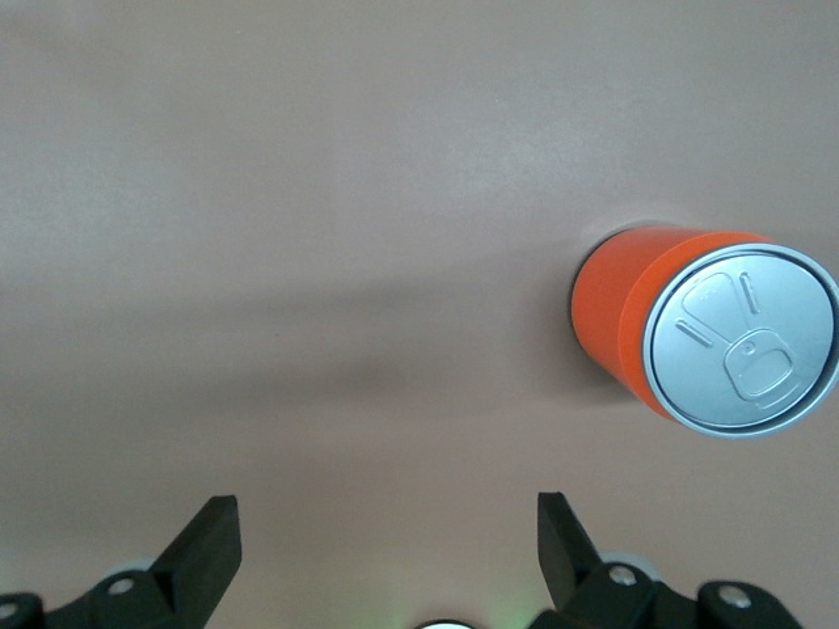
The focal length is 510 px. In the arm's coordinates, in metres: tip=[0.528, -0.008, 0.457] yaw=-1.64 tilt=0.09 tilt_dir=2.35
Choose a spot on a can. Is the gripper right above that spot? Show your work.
Can: at (712, 324)
Where the gripper would land: (433, 296)
Offset right in the picture ≈ 0.230 m
Offset up in the picture ≈ 0.006 m, ignoring height (the point only appears below the landing spot because of the viewpoint)
Picture right, in the arm's axes = (cos(yaw), sin(yaw)) = (cos(-1.64), sin(-1.64)) = (-0.069, -0.998)
Picture up, in the arm's axes = (-sin(yaw), cos(yaw)) = (0.998, -0.069)
Move = offset right · picture right + offset up · picture up = 0.230 · (-0.069, -0.998) + 0.006 · (0.998, -0.069) = (-0.010, -0.230) m
New position = tip + move = (0.528, -0.008) + (-0.010, -0.230) = (0.518, -0.238) m
Length of the move = √((-0.010)² + (-0.230)²) = 0.230 m
Lined up (within 0.02 m)? 0.230 ≥ 0.02, so no
